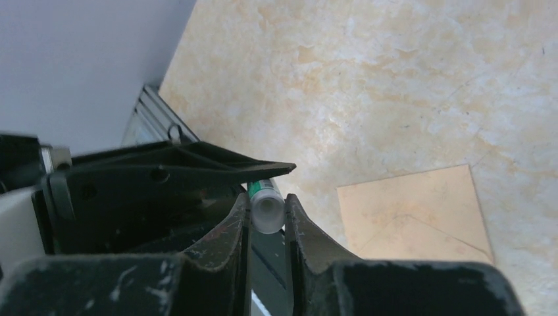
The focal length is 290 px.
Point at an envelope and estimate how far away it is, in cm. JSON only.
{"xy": [411, 215], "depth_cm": 34.4}
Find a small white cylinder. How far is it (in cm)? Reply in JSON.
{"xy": [272, 195], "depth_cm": 14.2}
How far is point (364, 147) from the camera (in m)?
0.38
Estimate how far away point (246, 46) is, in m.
0.52
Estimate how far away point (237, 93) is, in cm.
52.4
